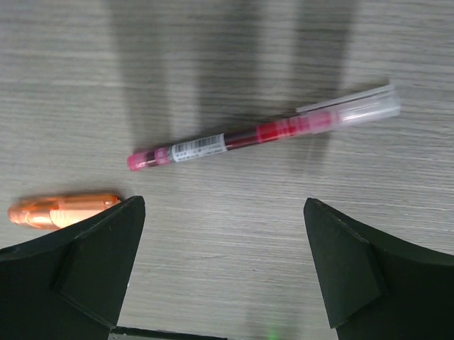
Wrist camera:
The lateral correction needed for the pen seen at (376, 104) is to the right.
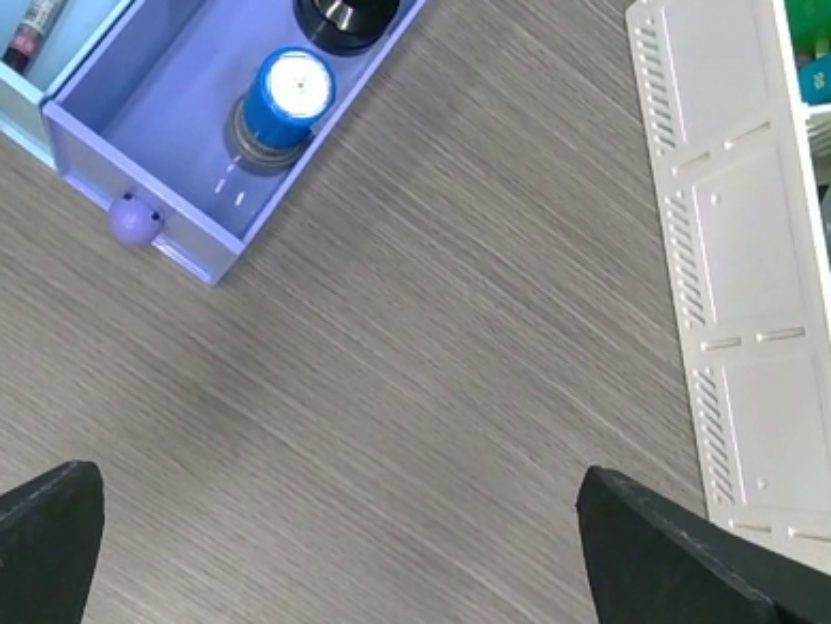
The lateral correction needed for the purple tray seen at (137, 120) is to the left.
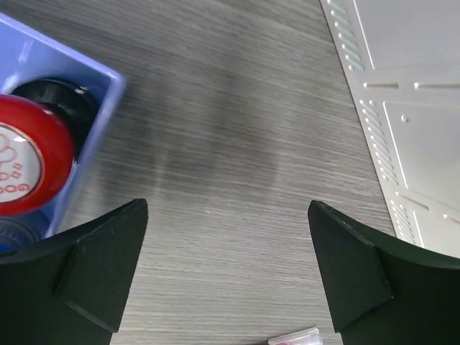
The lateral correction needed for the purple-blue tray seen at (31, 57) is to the left.
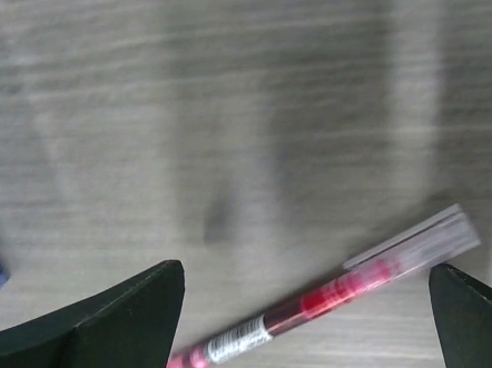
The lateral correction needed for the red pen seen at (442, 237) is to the right.
